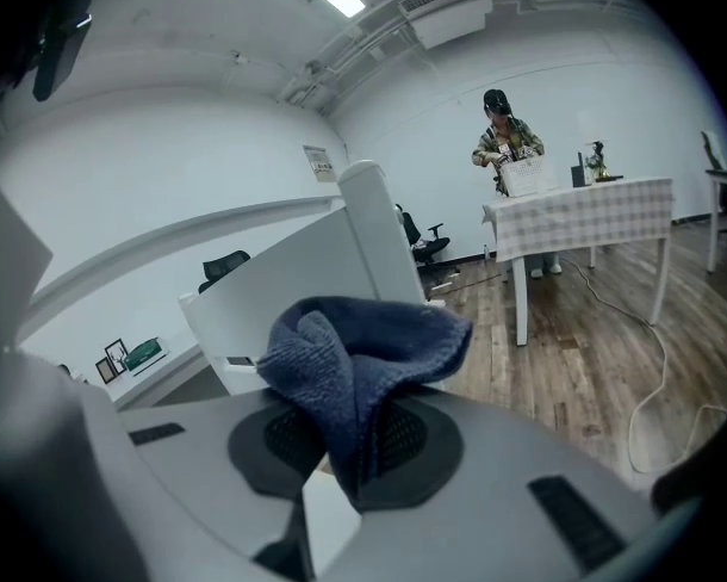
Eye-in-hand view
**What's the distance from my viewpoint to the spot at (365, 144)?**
221.9 cm.

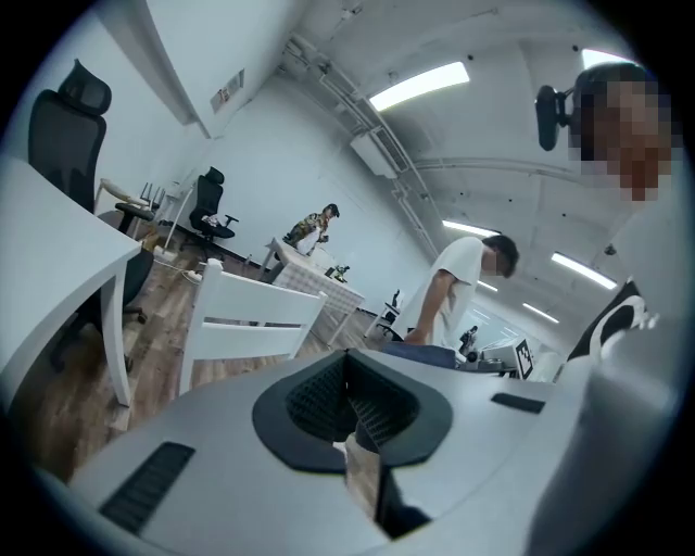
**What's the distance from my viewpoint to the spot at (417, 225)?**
377.6 cm.

